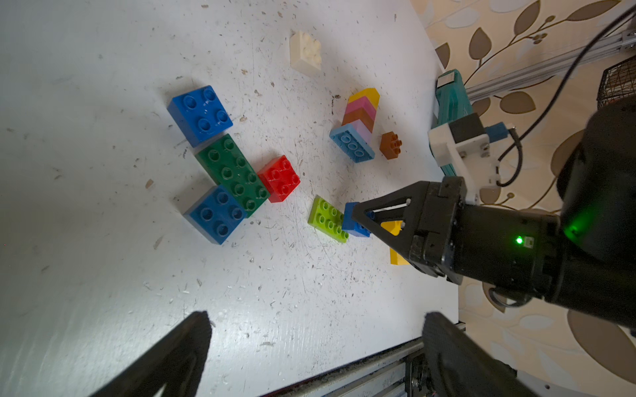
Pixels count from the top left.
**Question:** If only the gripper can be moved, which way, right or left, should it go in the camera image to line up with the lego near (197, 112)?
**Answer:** left

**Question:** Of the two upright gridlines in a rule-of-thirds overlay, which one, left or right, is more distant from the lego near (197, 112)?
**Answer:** right

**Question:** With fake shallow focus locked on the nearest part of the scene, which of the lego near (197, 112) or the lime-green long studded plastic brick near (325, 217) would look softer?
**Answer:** the lime-green long studded plastic brick

